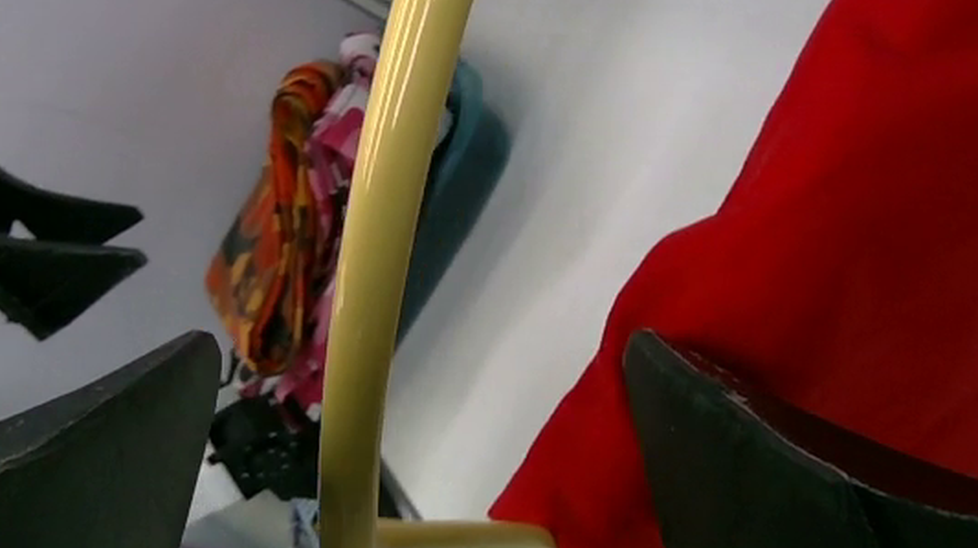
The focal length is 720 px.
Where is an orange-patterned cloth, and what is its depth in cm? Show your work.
Location: (268, 261)
Edges: (239, 356), (331, 62)
Apparent size = √((331 - 239)² + (356 - 62)²) = 308 px
Real size ≈ 26.8 cm
Distance = focal length × real size / apparent size = 720 × 26.8 / 308 = 62.6 cm
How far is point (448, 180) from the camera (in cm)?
65.4
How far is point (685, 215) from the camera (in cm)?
53.4
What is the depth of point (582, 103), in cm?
64.9
